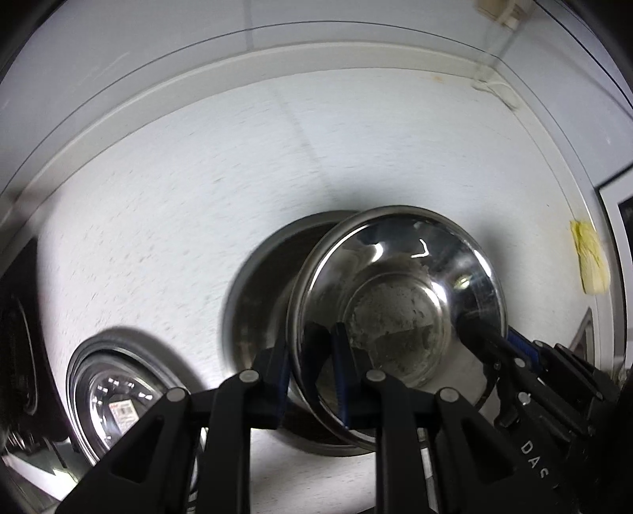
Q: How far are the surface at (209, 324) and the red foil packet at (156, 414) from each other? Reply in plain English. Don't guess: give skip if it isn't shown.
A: skip
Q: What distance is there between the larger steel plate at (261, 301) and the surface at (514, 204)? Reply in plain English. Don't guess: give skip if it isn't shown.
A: Roughly 360 millimeters in a straight line.
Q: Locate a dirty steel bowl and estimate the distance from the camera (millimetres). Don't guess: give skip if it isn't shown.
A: (400, 305), 141 millimeters
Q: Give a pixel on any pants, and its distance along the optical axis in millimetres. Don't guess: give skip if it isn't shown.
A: skip
